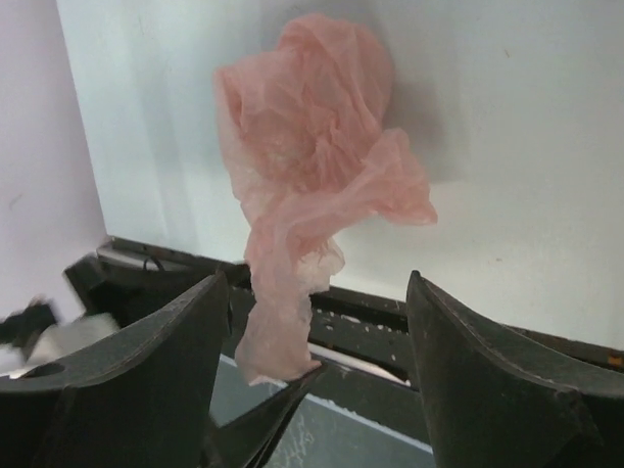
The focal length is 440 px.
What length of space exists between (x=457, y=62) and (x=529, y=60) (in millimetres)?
52

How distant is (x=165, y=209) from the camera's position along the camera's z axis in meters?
0.662

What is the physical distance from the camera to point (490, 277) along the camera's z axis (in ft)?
1.163

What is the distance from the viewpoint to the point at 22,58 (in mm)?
747

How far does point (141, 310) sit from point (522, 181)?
276mm

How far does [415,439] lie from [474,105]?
1.089 feet

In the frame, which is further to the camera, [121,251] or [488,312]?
[121,251]

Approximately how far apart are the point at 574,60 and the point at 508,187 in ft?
0.307

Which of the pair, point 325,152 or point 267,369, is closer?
point 267,369

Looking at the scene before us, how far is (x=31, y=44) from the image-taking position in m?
0.754

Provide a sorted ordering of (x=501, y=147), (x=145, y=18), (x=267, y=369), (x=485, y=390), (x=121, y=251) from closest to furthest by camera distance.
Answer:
(x=485, y=390) < (x=267, y=369) < (x=501, y=147) < (x=145, y=18) < (x=121, y=251)

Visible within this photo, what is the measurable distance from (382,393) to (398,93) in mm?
300

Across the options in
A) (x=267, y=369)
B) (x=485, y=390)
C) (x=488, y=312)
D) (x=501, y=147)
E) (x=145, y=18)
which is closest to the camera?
(x=485, y=390)

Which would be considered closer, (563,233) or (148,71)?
(563,233)

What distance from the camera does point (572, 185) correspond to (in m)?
0.298

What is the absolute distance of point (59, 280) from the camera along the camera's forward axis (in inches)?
32.69

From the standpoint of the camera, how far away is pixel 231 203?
55.3cm

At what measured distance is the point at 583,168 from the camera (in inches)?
11.45

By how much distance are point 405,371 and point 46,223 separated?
2.298 ft

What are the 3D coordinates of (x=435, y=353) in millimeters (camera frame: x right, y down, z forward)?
(31, 30, 111)

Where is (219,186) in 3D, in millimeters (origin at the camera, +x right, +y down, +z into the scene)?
(-117, -60, 561)

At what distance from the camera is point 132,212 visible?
28.87 inches

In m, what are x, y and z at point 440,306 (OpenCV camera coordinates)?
(0.032, 0.018, 0.110)
